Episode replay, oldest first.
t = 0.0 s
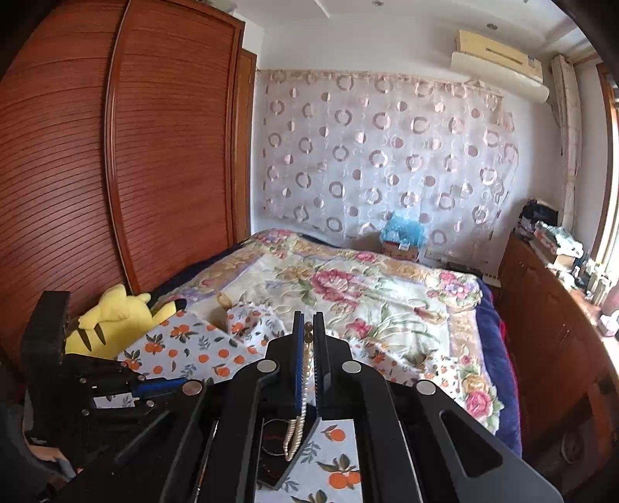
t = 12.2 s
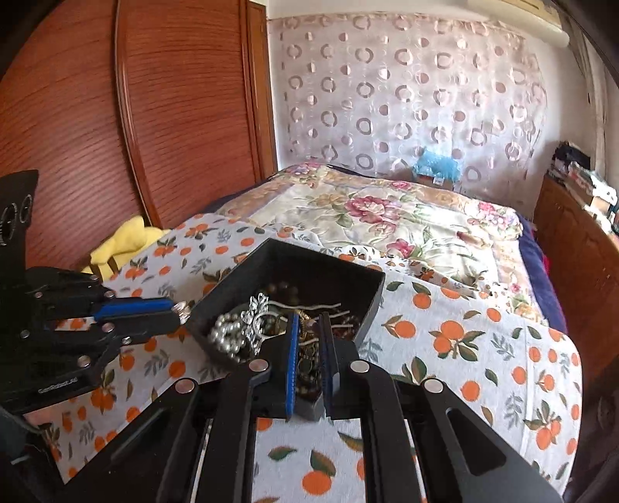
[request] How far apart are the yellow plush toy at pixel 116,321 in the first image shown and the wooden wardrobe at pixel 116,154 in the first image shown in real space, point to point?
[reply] roughly 58.6cm
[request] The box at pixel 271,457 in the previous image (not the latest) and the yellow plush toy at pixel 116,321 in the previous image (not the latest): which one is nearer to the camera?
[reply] The box sits closer.
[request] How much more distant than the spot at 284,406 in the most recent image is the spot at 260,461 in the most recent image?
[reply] That's about 6.4cm.
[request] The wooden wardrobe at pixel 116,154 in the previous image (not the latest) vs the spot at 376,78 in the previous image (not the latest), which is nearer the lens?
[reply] The wooden wardrobe at pixel 116,154 in the previous image (not the latest), by the look of it.
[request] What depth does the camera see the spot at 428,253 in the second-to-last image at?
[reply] 187.7cm.
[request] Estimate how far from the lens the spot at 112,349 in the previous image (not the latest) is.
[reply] It's 50.3cm away.
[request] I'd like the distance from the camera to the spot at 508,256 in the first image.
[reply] 148.6cm or so.
